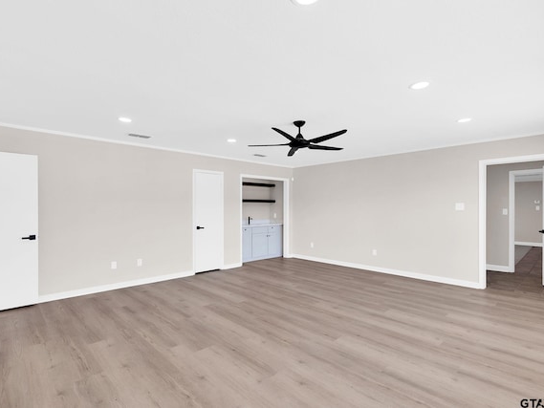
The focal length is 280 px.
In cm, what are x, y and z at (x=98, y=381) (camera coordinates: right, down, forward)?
(-137, 140, 219)

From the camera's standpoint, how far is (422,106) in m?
3.21

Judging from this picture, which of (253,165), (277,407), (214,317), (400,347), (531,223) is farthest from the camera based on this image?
(531,223)

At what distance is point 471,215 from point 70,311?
6.32 metres

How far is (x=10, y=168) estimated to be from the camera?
3631 mm

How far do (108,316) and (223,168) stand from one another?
3.64 m

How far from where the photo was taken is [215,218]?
6.11m

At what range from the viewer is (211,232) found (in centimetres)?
605

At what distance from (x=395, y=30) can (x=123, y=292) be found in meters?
4.83

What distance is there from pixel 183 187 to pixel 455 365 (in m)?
4.82

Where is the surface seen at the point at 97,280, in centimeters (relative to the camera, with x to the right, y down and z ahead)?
(-280, 123, 447)

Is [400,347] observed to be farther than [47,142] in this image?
No

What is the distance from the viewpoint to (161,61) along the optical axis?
215cm

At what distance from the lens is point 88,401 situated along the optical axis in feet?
6.45

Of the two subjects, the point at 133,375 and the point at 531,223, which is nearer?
the point at 133,375

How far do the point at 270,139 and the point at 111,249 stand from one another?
319 centimetres

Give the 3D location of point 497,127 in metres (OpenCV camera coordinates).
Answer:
(3.17, -1.08, 4.13)

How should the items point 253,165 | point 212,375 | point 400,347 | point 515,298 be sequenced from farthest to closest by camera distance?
point 253,165 > point 515,298 > point 400,347 > point 212,375

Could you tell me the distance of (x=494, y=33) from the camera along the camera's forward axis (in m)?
1.86

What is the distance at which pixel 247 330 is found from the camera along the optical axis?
3.18m

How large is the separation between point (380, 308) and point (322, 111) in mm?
2718

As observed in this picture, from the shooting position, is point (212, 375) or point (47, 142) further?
point (47, 142)

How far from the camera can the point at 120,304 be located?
3946 millimetres
